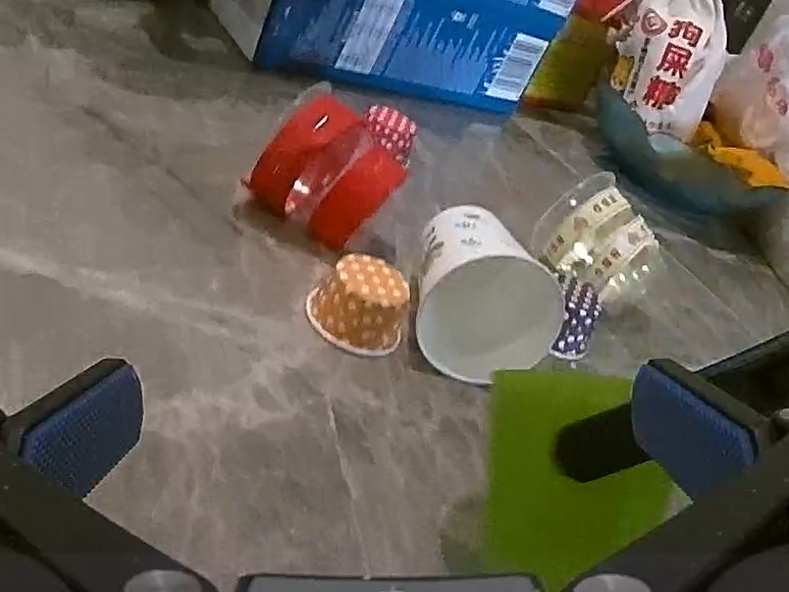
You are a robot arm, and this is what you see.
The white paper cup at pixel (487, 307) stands 66 mm high.
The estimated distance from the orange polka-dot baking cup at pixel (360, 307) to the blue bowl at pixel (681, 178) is 472 mm.
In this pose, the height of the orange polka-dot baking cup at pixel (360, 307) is 29 mm.
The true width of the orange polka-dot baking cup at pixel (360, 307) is 46 mm.
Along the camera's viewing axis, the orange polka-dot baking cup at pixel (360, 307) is 341 mm out.
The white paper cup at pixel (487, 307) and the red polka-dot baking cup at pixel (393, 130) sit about 207 mm from each other.
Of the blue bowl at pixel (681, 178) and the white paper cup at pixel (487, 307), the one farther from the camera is the blue bowl.
